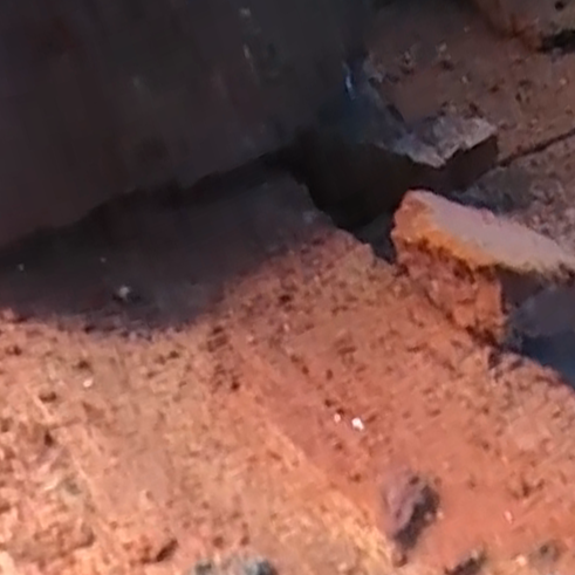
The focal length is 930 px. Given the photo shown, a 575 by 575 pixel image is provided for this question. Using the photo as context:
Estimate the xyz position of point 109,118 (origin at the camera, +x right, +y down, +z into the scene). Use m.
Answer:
(-0.031, -0.029, 0.164)

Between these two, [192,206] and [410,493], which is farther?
[192,206]

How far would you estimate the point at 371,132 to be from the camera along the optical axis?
0.653 ft

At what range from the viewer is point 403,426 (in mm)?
133

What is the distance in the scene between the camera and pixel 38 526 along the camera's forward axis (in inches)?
4.71

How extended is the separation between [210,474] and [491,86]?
0.172 metres

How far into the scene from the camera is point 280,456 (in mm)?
129

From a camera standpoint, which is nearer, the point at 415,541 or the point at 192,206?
the point at 415,541

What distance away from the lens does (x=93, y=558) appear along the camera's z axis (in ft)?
0.381

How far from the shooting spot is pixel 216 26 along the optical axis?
170 mm

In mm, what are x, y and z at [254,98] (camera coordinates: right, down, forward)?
(-6, -36, 178)

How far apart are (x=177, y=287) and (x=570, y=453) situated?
7.2 centimetres

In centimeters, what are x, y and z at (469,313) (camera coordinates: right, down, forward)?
(2.8, 0.4, 14.5)

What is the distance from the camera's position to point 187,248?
0.564 ft

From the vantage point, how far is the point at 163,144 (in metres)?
0.170

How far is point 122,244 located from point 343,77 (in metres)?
0.061

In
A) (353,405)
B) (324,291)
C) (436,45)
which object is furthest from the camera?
(436,45)

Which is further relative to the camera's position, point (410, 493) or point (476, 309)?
point (476, 309)

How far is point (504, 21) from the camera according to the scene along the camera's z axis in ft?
0.934

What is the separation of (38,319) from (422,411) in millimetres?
64

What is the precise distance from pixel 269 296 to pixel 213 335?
0.014m

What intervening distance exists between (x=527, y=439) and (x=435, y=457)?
1.4 cm

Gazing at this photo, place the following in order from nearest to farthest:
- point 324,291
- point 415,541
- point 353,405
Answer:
1. point 415,541
2. point 353,405
3. point 324,291
